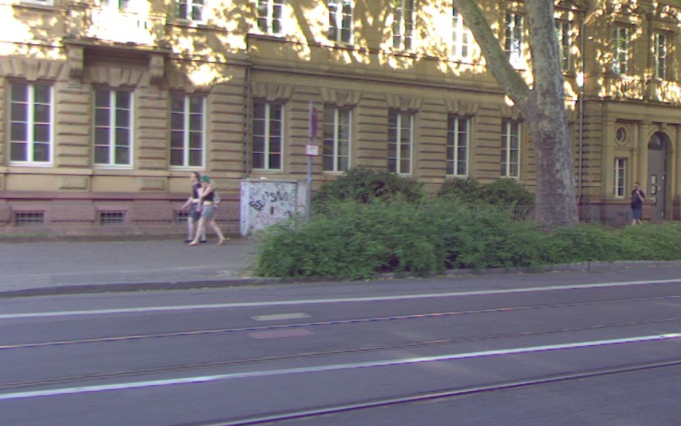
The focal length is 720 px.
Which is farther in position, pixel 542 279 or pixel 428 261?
pixel 428 261

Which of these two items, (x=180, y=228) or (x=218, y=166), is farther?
(x=218, y=166)

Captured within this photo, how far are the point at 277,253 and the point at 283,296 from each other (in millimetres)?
2581

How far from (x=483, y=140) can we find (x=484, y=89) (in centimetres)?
190

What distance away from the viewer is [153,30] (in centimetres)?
2112

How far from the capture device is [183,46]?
72.9ft

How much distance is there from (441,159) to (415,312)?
1847 cm

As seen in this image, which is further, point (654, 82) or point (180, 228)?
point (654, 82)

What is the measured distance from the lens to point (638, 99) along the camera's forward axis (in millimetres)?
29370

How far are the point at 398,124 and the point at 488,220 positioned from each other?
1340cm

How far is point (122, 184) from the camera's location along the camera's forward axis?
21832 millimetres

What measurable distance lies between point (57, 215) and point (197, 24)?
22.3ft

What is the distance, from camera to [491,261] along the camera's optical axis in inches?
542

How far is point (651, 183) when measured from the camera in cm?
3081

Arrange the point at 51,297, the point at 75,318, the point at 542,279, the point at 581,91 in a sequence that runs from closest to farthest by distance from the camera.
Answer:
the point at 75,318 → the point at 51,297 → the point at 542,279 → the point at 581,91

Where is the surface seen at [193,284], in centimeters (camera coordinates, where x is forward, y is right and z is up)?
(1117, -221, -104)

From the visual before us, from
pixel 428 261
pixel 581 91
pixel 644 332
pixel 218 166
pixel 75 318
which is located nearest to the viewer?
pixel 644 332

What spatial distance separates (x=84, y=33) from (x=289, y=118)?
676 cm

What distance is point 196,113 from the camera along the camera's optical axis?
2615cm

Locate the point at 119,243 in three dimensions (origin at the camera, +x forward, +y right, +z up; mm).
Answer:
(16901, -5012, -658)

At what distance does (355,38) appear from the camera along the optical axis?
2507cm

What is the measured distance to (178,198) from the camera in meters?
22.4

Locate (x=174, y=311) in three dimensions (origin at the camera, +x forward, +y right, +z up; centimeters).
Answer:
(849, -189, -108)
